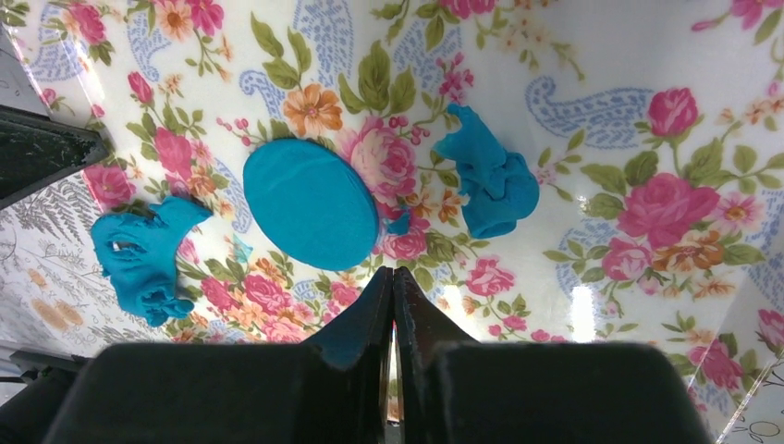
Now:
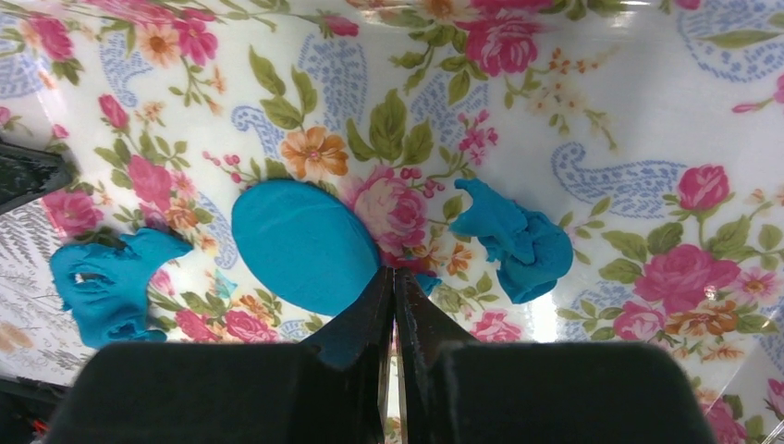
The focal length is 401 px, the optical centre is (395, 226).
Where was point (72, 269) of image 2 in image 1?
[110, 237]
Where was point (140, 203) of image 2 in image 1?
[165, 173]
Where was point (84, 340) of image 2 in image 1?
[122, 307]
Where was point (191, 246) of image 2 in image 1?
[211, 212]
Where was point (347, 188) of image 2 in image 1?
[342, 141]
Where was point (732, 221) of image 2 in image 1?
[705, 145]
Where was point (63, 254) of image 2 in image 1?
[101, 223]
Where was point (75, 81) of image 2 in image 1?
[108, 62]
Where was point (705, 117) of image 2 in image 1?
[666, 38]
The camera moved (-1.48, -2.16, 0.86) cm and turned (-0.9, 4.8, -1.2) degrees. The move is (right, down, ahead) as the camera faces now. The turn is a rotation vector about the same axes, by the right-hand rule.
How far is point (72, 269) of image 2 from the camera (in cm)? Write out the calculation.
Same point in image 1: (110, 237)
Lens distortion: small
With the camera's turn undone = (110, 237) rotated by (0.9, -4.8, 1.2) degrees = (56, 224)
Shift in y = 224 − 269 = -45 px
Pixels from centre = 224 − 226 = -2 px
Depth = (focal length × move down − pixels from centre × move ahead) / shift = (401 × (-2.16) − (-2) × 0.86) / (-45) = (-866.16 − (-1.72)) / (-45) = -864.44 / (-45) = 19.2 cm
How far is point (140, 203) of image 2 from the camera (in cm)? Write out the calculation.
Same point in image 1: (165, 173)
Lens distortion: small
With the camera's turn undone = (165, 173) rotated by (0.9, -4.8, 1.2) degrees = (119, 158)
Shift in y = 158 − 203 = -45 px
Pixels from centre = 158 − 226 = -68 px
Depth = (focal length × move down − pixels from centre × move ahead) / shift = (401 × (-2.16) − (-68) × 0.86) / (-45) = (-866.16 − (-58.48)) / (-45) = -807.68 / (-45) = 17.9 cm
